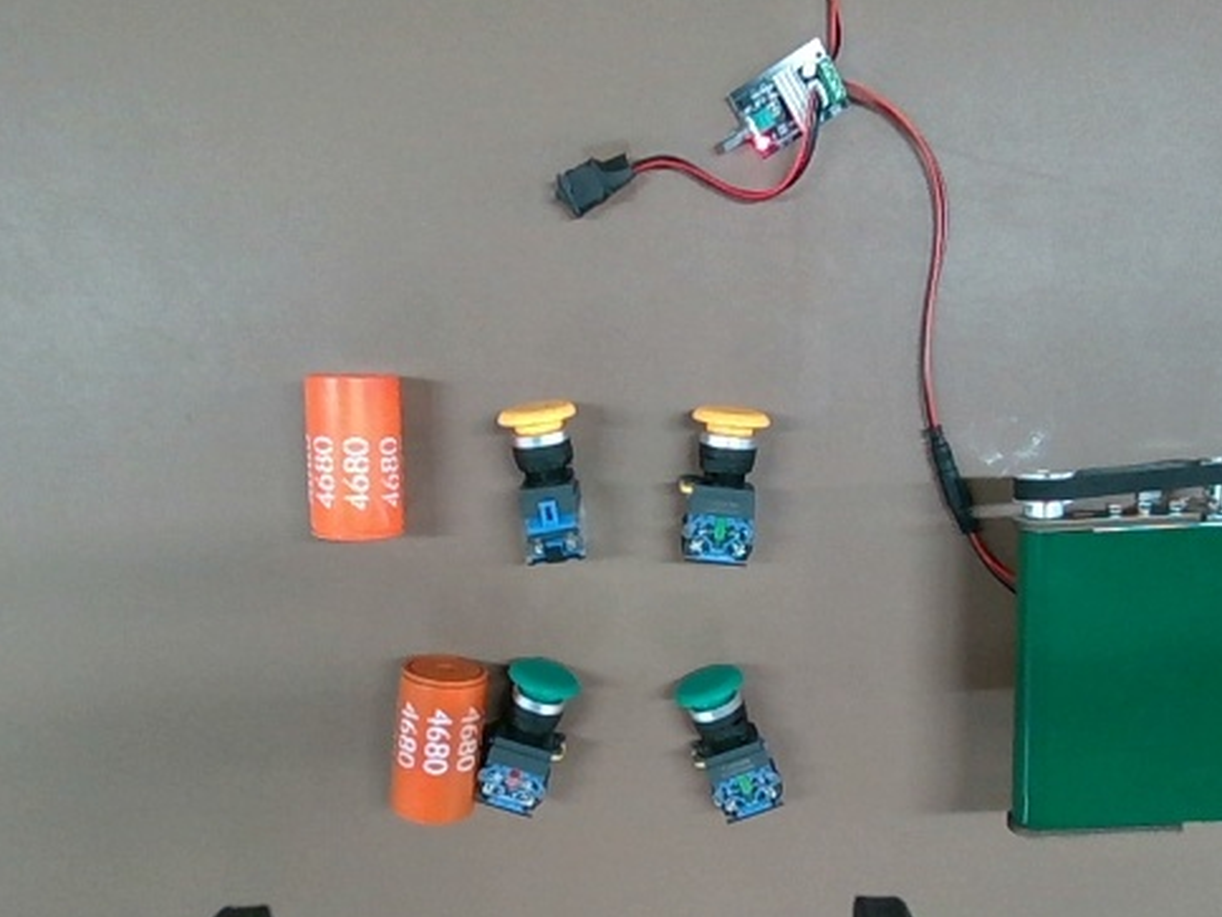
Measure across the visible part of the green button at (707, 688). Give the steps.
True span ≈ 3.6 cm
Edge pixels: (679, 703), (740, 673)
Apparent span = √((740 − 679)² + (703 − 673)²) = 68 px
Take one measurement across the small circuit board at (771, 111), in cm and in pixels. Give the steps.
True span ≈ 6.5 cm
Edge pixels: (717, 146), (834, 71)
Apparent span = √((834 − 717)² + (146 − 71)²) = 139 px
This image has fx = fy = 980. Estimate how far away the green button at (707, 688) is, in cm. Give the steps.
Distance = focal length × true span / apparent span = 980 × 3.6 / 68 = 51.9 cm
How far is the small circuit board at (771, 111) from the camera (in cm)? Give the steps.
Distance = focal length × true span / apparent span = 980 × 6.5 / 139 = 45.8 cm
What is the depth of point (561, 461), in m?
0.489
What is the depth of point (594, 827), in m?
0.557
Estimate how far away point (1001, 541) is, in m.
0.523
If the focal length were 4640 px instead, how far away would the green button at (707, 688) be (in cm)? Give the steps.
Distance = focal length × true span / apparent span = 4640 × 3.6 / 68 = 245.6 cm
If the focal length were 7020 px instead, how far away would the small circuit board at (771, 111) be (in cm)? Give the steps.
Distance = focal length × true span / apparent span = 7020 × 6.5 / 139 = 328.3 cm
